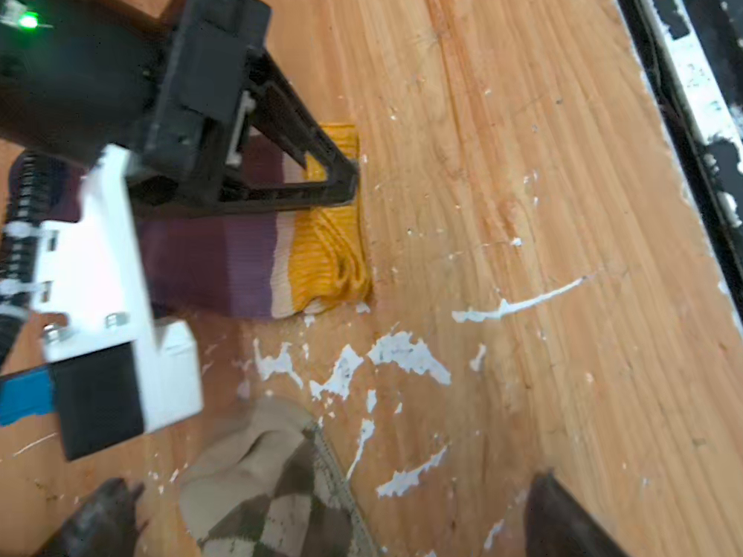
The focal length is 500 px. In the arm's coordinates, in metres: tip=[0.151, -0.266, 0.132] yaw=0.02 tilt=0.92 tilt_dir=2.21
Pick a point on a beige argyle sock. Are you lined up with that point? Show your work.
Beige argyle sock: at (290, 546)
Spot straight below the gripper: (509, 428)
Offset right in the picture ≈ -0.097 m
Offset up in the picture ≈ -0.053 m
Picture right, in the arm's axes = (cos(yaw), sin(yaw)) = (cos(0.02), sin(0.02)) = (1.000, 0.020)
Picture up, in the arm's axes = (-sin(yaw), cos(yaw)) = (-0.020, 1.000)
Move = offset right × picture right + offset up × picture up = -0.097 × (1.000, 0.020) + (-0.053) × (-0.020, 1.000) = (-0.096, -0.055) m
Goal = tip + move = (0.151, -0.266) + (-0.096, -0.055) = (0.055, -0.321) m
Distance to move = √((-0.096)² + (-0.055)²) = 0.111 m
Lined up (within 0.02 m)? 0.111 ≥ 0.02, so no
